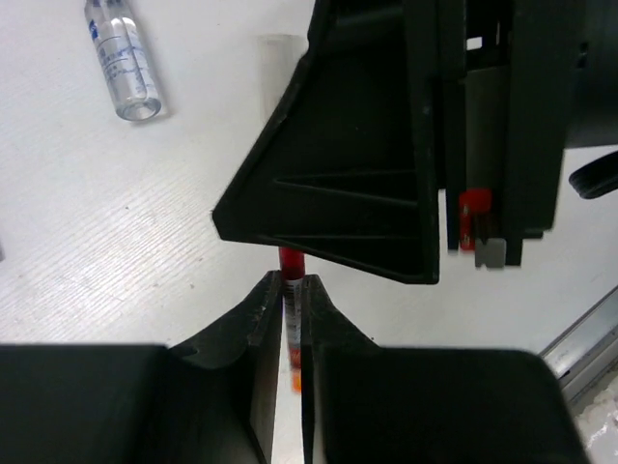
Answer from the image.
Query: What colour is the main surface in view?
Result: The main surface is white or very pale grey.
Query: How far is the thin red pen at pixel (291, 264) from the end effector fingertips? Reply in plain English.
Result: Looks like 0.8 centimeters.
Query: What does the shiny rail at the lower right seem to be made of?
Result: Silvery metal
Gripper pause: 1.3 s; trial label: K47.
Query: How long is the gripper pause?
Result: 1.3 s
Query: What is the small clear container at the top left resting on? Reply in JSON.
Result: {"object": "small clear container", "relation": "on", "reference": "white surface"}
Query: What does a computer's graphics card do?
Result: A graphics card processes and renders images so they can be shown on a display.
